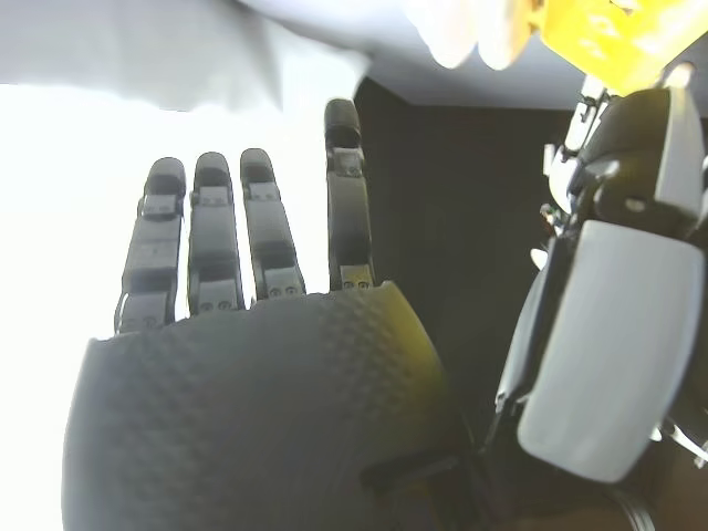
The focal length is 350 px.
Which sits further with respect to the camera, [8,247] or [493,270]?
[493,270]

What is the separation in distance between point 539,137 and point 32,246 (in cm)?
82.5

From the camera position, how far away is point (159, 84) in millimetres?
335

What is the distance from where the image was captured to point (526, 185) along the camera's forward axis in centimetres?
74.2

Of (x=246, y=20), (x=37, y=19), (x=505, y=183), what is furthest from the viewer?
(x=505, y=183)

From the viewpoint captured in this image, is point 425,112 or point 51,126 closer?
point 51,126

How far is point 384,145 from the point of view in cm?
74.8

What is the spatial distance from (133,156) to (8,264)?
0.494 ft

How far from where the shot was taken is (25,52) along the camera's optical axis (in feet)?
0.828

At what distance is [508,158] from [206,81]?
61.3cm

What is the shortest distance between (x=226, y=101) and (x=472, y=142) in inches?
21.81

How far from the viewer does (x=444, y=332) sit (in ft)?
2.886

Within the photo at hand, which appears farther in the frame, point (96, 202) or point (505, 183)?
point (505, 183)

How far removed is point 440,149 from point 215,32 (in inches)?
21.82

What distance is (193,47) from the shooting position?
34.2 cm

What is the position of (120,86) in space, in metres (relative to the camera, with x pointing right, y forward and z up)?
(-0.218, 0.311, 0.183)

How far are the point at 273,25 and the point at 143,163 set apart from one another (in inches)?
8.62

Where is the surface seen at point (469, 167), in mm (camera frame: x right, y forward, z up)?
(253, 779, 261)

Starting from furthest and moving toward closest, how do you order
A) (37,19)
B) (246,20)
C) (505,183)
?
1. (505,183)
2. (246,20)
3. (37,19)

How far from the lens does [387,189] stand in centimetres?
80.3

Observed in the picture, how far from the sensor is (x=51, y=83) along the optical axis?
272 millimetres

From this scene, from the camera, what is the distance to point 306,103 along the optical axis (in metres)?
0.468

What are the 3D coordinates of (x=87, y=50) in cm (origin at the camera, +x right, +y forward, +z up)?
(-22.7, 28.0, 19.9)
